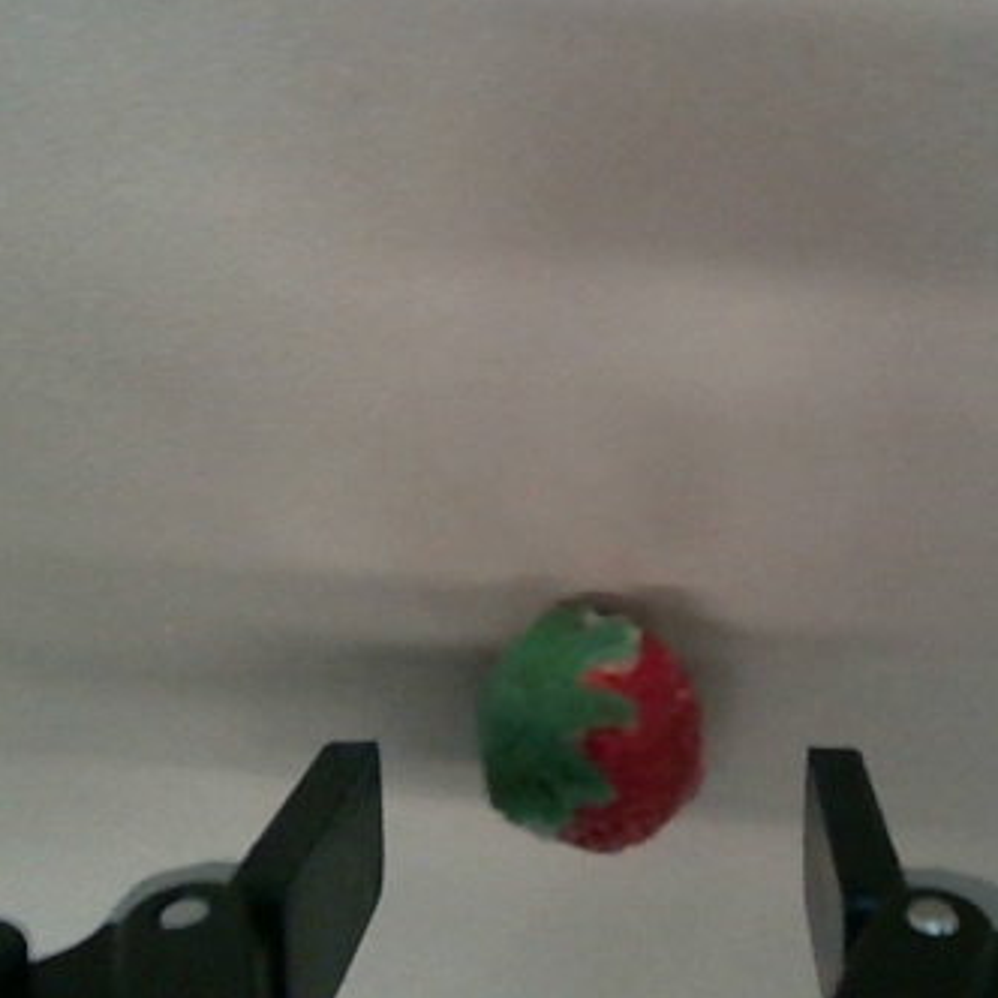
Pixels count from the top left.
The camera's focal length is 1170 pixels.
| the small red strawberry at pixel x=587, y=719 camera depth | 0.151 metres |
| pre-approach gripper alignment for the small red strawberry at pixel x=587, y=719 | 0.001 metres to the left, then 0.017 metres up |
